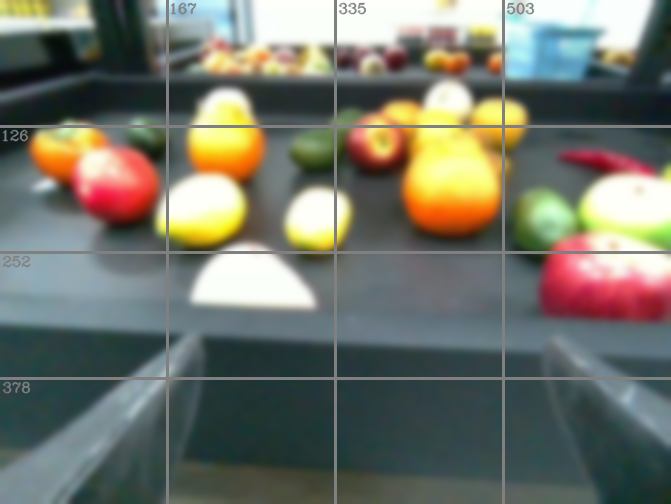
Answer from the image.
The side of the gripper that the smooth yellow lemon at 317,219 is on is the left.
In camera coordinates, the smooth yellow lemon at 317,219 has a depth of 38 centimetres.
